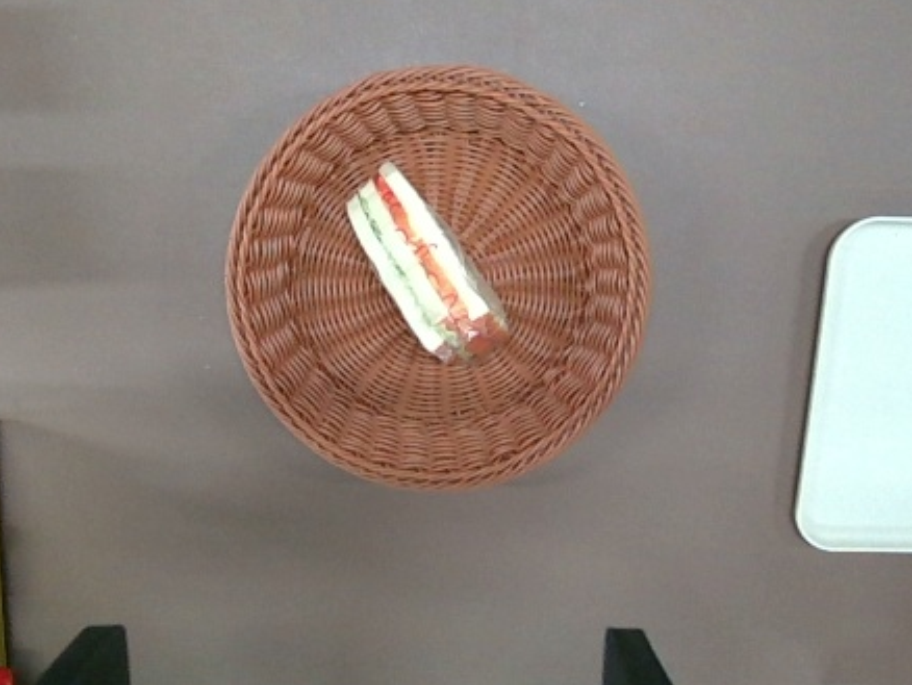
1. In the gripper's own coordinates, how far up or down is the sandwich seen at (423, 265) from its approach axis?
Up 67 mm.
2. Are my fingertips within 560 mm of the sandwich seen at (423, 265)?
Yes.
